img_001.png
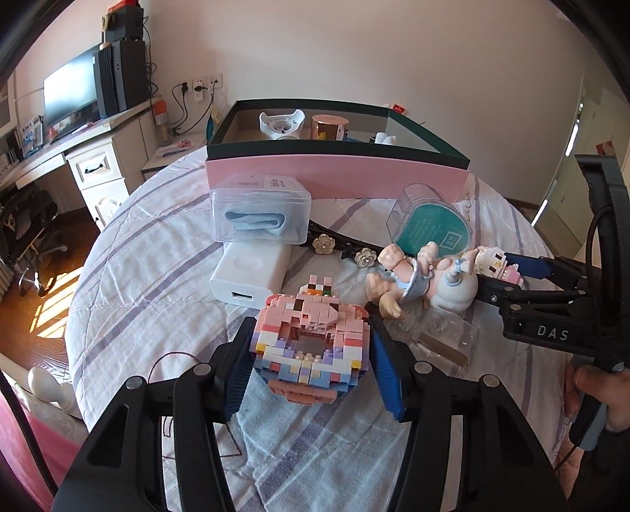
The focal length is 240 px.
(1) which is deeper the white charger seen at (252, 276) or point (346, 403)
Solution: The white charger seen at (252, 276)
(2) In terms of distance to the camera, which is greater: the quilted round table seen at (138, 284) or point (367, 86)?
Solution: Point (367, 86)
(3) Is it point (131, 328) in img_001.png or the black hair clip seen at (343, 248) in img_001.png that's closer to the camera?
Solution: Point (131, 328) in img_001.png
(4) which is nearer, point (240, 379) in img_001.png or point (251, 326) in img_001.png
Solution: Point (240, 379) in img_001.png
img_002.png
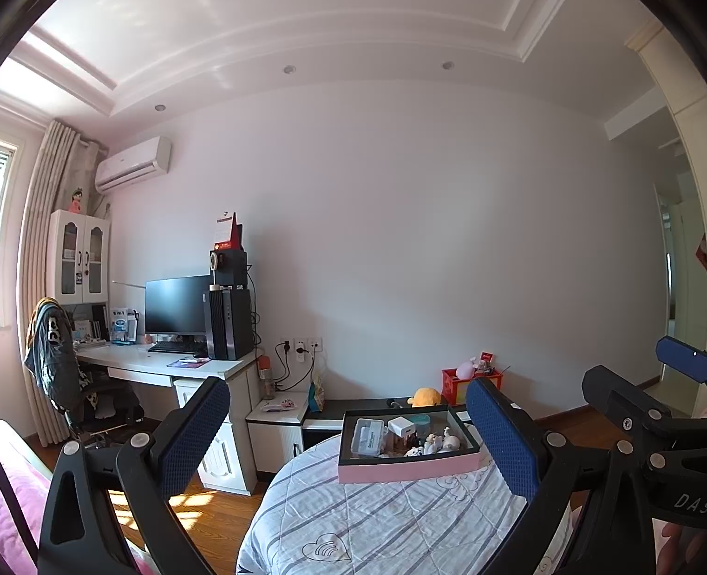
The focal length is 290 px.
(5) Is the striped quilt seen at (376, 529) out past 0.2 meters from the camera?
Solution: Yes
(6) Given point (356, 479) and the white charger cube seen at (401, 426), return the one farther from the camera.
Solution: The white charger cube seen at (401, 426)
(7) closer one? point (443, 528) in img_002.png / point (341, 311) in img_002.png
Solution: Point (443, 528) in img_002.png
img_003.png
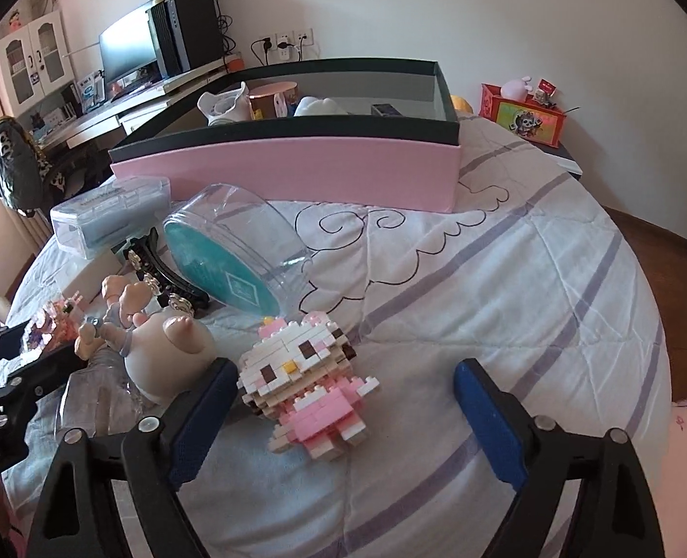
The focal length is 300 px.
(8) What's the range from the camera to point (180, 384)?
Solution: 0.094 meters
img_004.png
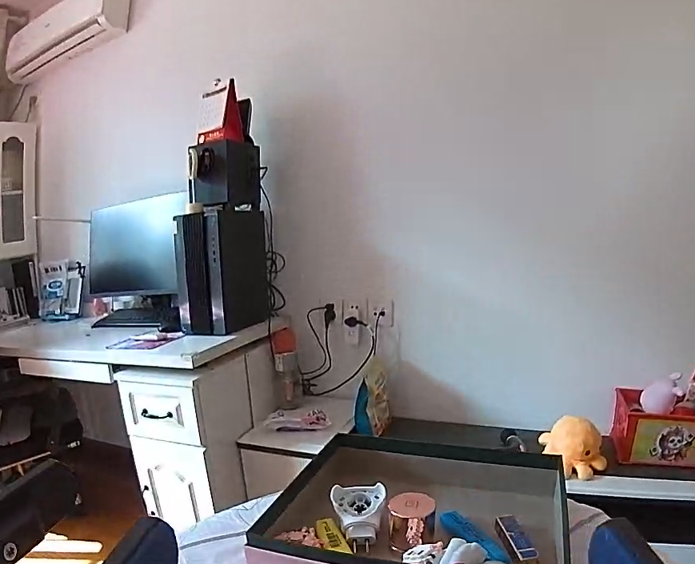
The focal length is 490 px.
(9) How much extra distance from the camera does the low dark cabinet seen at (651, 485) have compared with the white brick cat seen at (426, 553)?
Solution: 0.650 meters
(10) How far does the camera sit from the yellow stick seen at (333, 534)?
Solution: 0.436 meters
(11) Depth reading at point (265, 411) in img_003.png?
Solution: 0.090 meters
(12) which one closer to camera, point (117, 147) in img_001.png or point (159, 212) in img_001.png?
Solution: Point (159, 212) in img_001.png
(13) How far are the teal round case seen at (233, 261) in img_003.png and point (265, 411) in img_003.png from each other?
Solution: 0.056 meters
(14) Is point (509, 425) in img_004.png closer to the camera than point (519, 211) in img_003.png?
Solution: No
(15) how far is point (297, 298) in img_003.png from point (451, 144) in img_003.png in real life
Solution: 0.113 meters
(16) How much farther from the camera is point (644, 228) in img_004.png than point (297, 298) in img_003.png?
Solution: 1.146 meters
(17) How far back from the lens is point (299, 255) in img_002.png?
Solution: 1.688 meters
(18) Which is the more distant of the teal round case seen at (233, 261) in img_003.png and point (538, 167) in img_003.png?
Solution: Point (538, 167) in img_003.png
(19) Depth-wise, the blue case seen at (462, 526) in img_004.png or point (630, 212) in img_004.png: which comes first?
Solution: The blue case seen at (462, 526) in img_004.png
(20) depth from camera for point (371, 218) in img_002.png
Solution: 1.689 meters
